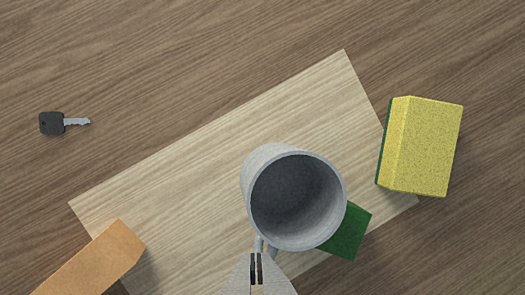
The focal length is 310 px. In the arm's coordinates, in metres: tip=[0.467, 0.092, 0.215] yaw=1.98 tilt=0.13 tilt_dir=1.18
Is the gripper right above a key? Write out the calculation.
Key: at (57, 122)
Where the gripper would land: (238, 188)
Gap right in the image: about -0.181 m
Gap up in the image: about 0.080 m
Image right, in the arm's axes = (cos(yaw), sin(yaw)) = (cos(1.98), sin(1.98)) = (-0.398, 0.917)
Image up, in the arm's axes = (-sin(yaw), cos(yaw)) = (-0.917, -0.398)
Move = gap right * image right + gap up * image up = -0.181 * (-0.398, 0.917) + 0.080 * (-0.917, -0.398) = (-0.001, -0.198) m
Goal = tip + move = (0.467, 0.092) + (-0.001, -0.198) = (0.466, -0.106) m
Distance to move = sqrt((-0.001)^2 + (-0.198)^2) = 0.198 m
Lined up (within 0.02 m)? 0.198 >= 0.02, so no
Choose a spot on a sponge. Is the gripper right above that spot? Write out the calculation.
Sponge: at (418, 146)
Where the gripper would land: (238, 188)
Gap right in the image: about 0.192 m
Gap up in the image: about 0.042 m
Image right, in the arm's axes = (cos(yaw), sin(yaw)) = (cos(1.98), sin(1.98)) = (-0.398, 0.917)
Image up, in the arm's axes = (-sin(yaw), cos(yaw)) = (-0.917, -0.398)
Move = gap right * image right + gap up * image up = 0.192 * (-0.398, 0.917) + 0.042 * (-0.917, -0.398) = (-0.115, 0.159) m
Goal = tip + move = (0.467, 0.092) + (-0.115, 0.159) = (0.352, 0.251) m
Distance to move = sqrt((-0.115)^2 + 0.159^2) = 0.196 m
Lined up (within 0.02 m)? 0.196 >= 0.02, so no
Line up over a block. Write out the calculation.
Block: at (96, 264)
Where the gripper would land: (238, 188)
Gap right in the image: about -0.138 m
Gap up in the image: about -0.055 m
Image right, in the arm's axes = (cos(yaw), sin(yaw)) = (cos(1.98), sin(1.98)) = (-0.398, 0.917)
Image up, in the arm's axes = (-sin(yaw), cos(yaw)) = (-0.917, -0.398)
Move = gap right * image right + gap up * image up = -0.138 * (-0.398, 0.917) + (-0.055) * (-0.917, -0.398) = (0.105, -0.105) m
Goal = tip + move = (0.467, 0.092) + (0.105, -0.105) = (0.572, -0.013) m
Distance to move = sqrt(0.105^2 + (-0.105)^2) = 0.148 m
Already lined up (within 0.02 m)? 0.148 >= 0.02, so no
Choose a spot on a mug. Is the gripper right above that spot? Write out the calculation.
Mug: at (291, 197)
Where the gripper would land: (238, 188)
Gap right in the image: about 0.059 m
Gap up in the image: about -0.014 m
Image right, in the arm's axes = (cos(yaw), sin(yaw)) = (cos(1.98), sin(1.98)) = (-0.398, 0.917)
Image up, in the arm's axes = (-sin(yaw), cos(yaw)) = (-0.917, -0.398)
Move = gap right * image right + gap up * image up = 0.059 * (-0.398, 0.917) + (-0.014) * (-0.917, -0.398) = (-0.011, 0.060) m
Goal = tip + move = (0.467, 0.092) + (-0.011, 0.060) = (0.456, 0.152) m
Distance to move = sqrt((-0.011)^2 + 0.060^2) = 0.061 m
Lined up (within 0.02 m)? 0.061 >= 0.02, so no
